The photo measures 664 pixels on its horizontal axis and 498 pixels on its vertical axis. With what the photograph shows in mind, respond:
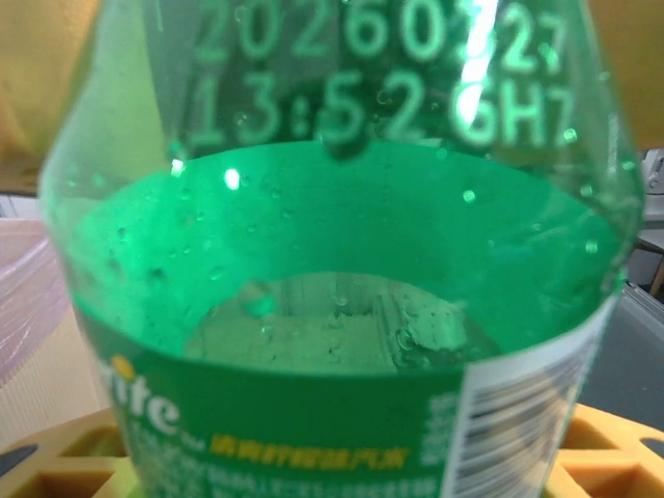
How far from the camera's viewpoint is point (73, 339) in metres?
0.502

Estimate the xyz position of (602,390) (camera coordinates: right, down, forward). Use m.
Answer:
(0.401, 0.211, 0.584)

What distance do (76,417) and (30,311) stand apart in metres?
0.183

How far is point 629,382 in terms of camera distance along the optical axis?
59.9cm

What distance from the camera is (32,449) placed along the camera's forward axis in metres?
0.063

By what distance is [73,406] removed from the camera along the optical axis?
503 millimetres

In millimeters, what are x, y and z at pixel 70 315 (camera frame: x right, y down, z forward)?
(-316, 85, 492)

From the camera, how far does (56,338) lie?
46.2 centimetres

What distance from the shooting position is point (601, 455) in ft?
0.189

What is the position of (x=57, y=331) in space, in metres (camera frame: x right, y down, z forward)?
(-0.313, 0.099, 0.464)

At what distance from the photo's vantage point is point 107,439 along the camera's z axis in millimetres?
71

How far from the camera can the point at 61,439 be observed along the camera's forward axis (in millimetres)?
66

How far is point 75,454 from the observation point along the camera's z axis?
63 millimetres
